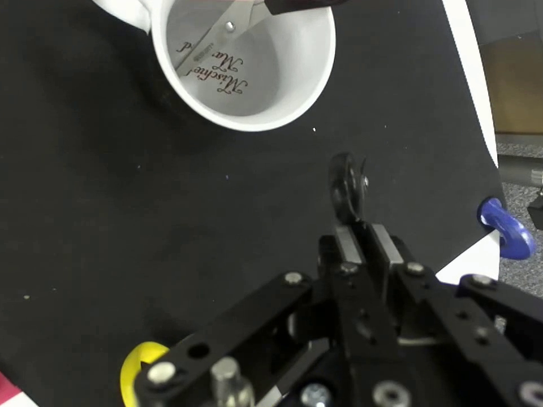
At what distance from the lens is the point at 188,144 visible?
0.277 m

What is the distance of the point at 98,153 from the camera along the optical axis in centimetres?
25.9

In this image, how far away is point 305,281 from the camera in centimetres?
12.1

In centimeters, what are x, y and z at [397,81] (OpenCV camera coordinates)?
(10.8, -10.5, 32.7)

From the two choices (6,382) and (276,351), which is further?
(6,382)

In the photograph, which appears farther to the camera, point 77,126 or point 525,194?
point 525,194

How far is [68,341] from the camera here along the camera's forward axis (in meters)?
0.274

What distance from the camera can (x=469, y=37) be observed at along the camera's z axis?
0.345 m

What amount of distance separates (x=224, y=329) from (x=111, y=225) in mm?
198

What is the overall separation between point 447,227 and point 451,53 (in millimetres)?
162

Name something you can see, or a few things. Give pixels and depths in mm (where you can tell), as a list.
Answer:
- scissors [347,191]: 171 mm
- cup [267,107]

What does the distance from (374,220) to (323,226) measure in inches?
2.01

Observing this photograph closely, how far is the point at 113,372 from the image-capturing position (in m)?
0.288

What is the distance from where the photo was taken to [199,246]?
294 millimetres

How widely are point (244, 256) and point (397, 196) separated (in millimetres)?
150

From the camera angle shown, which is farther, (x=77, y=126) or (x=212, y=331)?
(x=77, y=126)

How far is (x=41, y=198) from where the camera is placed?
0.252m

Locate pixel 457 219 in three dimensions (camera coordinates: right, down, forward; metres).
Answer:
(0.185, 0.016, 0.379)
